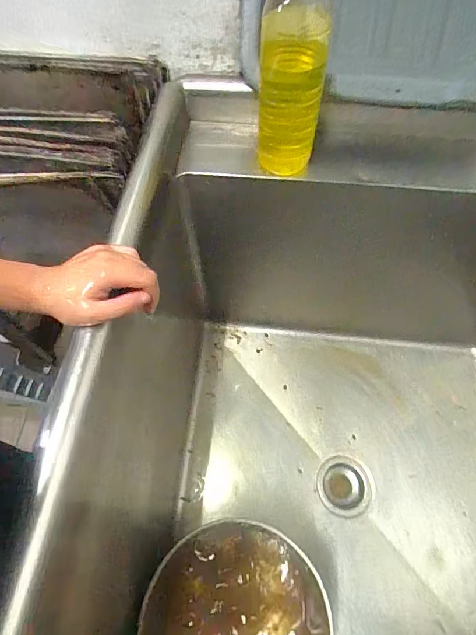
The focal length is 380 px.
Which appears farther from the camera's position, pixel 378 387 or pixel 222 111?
pixel 378 387

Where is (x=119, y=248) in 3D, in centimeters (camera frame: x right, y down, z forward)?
(-12.5, -7.4, 40.0)

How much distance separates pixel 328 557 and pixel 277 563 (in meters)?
0.12

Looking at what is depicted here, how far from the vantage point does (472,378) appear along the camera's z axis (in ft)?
3.05

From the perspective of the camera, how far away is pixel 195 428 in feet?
2.99

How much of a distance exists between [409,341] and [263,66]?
29.43 inches

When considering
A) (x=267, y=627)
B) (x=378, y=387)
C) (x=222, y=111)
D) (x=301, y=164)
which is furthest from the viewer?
(x=378, y=387)

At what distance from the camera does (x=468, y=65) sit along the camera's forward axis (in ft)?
1.55

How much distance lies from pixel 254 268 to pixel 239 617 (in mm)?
645

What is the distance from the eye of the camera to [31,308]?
367 millimetres

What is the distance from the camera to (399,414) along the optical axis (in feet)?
3.06

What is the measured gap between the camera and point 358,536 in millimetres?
817

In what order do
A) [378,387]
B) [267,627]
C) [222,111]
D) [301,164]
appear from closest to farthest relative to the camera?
[301,164] < [222,111] < [267,627] < [378,387]

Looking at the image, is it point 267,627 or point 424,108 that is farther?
point 267,627

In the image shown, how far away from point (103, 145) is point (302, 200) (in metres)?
0.30

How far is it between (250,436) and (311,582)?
290 millimetres

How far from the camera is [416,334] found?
95.3 cm

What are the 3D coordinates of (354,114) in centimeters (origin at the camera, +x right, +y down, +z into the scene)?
(17.3, -30.1, 54.8)

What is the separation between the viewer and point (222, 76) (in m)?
0.59

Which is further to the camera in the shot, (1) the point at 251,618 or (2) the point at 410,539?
(2) the point at 410,539

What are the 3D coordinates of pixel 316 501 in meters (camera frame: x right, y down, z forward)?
(0.168, 0.389, 0.846)

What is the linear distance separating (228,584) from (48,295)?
656 millimetres

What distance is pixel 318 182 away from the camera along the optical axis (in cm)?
55.8
